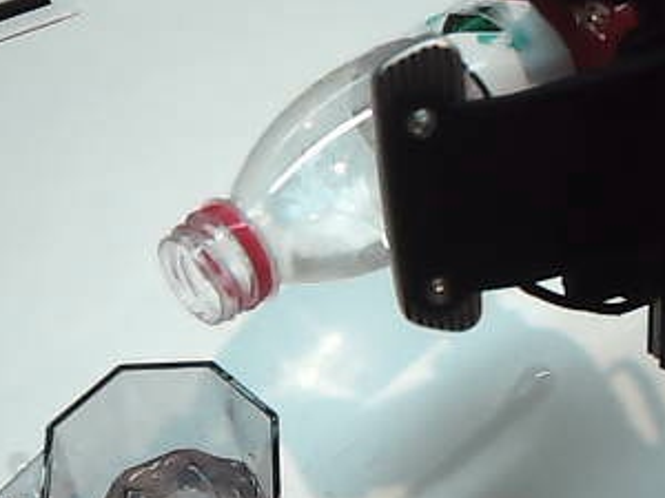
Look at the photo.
[request] does pixel 324,25 sit closer to the lens than pixel 366,381 does
(Y/N)
[reply] N
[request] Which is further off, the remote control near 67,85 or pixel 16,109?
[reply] This photo doesn't show any remote control.
[request] How far is the bottle near 300,200 from where the picture was taken? Use centimeters.
[reply] Around 27.6 centimeters
[request] What's the depth to pixel 659,454? Use centimeters.
[reply] Around 43.9 centimeters
